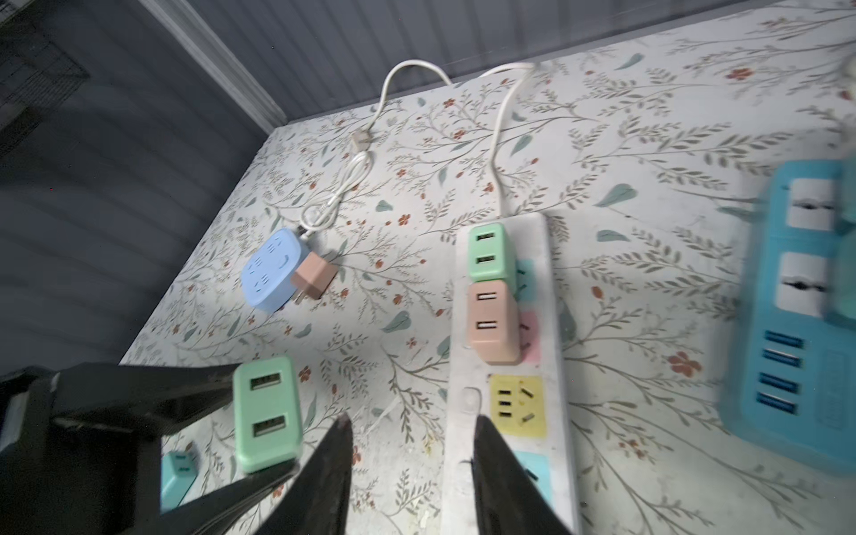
Q: Scanning the camera image from right to left, does the white power strip show up earlier than the gripper?
A: yes
Q: Reading the picture as a north-up map, is the white power strip further south than the green plug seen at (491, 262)?
A: yes
